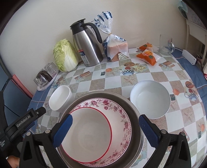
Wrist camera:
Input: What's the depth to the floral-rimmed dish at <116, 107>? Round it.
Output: That's 19 centimeters.
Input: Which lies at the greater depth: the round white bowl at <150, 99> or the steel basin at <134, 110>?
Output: I'd go with the round white bowl.
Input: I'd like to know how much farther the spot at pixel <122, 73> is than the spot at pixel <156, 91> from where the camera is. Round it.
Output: The spot at pixel <122, 73> is farther by 13 centimeters.
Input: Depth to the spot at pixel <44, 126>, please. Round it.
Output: Roughly 28 centimeters from the viewpoint.
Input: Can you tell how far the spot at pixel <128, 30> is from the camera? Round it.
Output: Around 37 centimeters.
